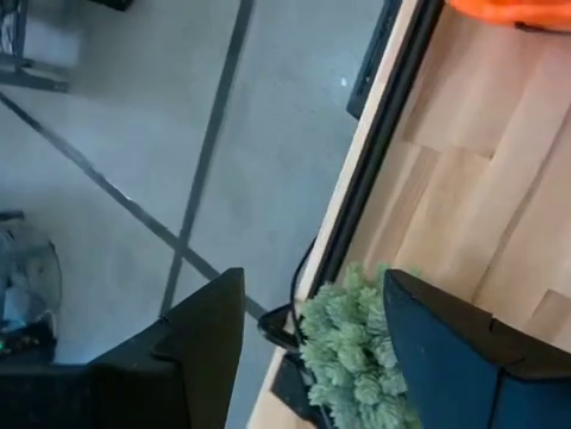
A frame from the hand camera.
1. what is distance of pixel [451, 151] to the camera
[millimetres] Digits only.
372
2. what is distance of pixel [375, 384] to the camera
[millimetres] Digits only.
289
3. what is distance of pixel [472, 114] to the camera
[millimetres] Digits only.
358
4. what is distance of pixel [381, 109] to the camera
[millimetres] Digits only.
394
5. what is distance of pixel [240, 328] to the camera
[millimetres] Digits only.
100
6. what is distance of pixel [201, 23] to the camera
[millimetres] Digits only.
1713
